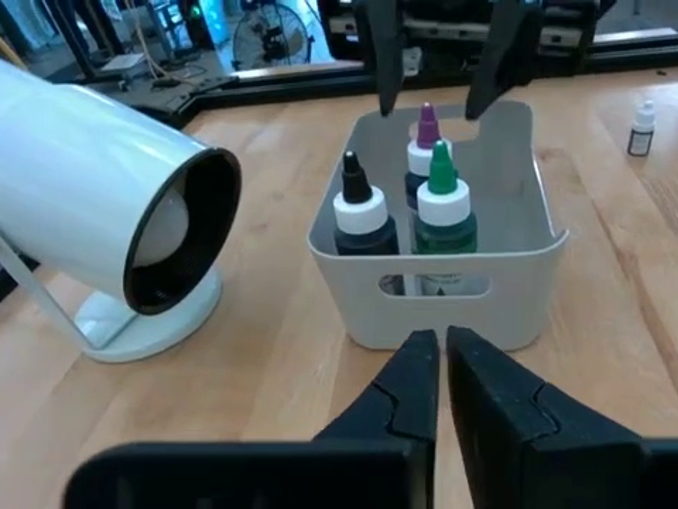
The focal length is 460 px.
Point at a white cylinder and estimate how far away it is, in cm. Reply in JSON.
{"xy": [74, 184], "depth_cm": 21.6}
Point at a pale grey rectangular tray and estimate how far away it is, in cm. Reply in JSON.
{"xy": [432, 269], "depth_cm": 21.9}
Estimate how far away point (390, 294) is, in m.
0.246
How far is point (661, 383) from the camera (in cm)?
23.5
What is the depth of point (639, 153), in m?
0.414
